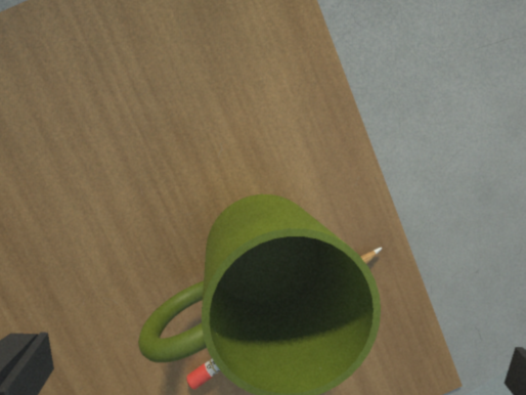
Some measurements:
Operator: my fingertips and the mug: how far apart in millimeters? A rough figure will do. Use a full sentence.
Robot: Distance from the claw tips to the mug is estimated at 161 millimeters.
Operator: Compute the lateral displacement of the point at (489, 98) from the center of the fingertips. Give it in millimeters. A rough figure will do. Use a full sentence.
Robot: To line the gripper up with the point at (489, 98), it needs to move 142 millimeters right.
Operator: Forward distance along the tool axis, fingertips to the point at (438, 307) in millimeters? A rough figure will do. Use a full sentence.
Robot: Along the gripper's pointing direction, the point at (438, 307) lies ahead of the fingertips by 152 millimeters.
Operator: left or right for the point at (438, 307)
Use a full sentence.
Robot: The lateral correction needed for the point at (438, 307) is to the right.
